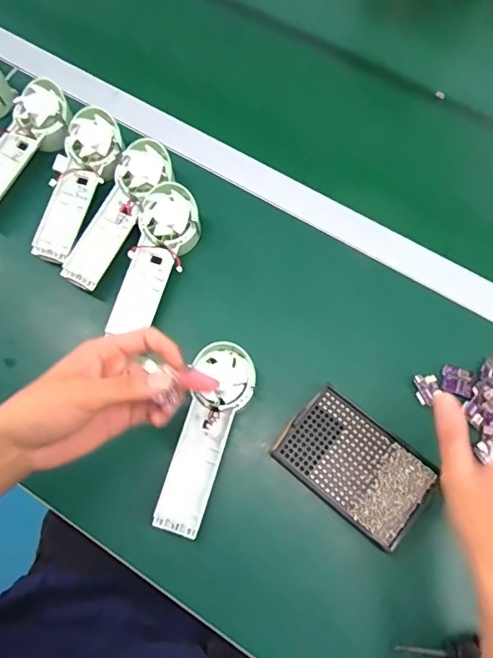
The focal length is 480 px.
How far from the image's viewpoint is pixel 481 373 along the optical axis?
1.575ft

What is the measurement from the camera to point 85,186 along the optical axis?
554mm

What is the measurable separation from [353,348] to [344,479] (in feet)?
0.474

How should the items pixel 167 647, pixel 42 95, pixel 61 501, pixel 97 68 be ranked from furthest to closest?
pixel 97 68, pixel 42 95, pixel 61 501, pixel 167 647

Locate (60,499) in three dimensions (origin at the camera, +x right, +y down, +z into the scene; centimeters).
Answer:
(-19.4, 17.8, 50.5)

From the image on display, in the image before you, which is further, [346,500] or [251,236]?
[251,236]

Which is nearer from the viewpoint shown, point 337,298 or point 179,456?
point 179,456

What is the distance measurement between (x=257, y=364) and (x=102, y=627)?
0.961ft

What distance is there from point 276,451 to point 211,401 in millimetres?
78

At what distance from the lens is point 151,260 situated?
0.527 meters

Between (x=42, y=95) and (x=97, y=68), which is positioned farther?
(x=97, y=68)

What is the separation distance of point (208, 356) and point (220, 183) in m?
0.196

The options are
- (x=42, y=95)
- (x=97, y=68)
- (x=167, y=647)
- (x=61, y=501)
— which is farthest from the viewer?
(x=97, y=68)

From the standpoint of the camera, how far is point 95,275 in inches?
20.62

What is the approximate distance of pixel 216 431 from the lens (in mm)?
464

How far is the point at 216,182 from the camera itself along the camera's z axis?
53.3cm

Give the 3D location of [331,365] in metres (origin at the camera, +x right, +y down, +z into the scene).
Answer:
(0.094, 0.040, 0.531)

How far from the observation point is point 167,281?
0.517 metres

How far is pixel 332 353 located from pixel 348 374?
0.029m

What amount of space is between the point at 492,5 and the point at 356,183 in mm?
365

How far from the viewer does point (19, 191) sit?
567 mm

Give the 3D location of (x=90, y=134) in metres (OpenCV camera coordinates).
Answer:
(-0.176, -0.220, 0.546)

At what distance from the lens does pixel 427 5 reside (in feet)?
2.392
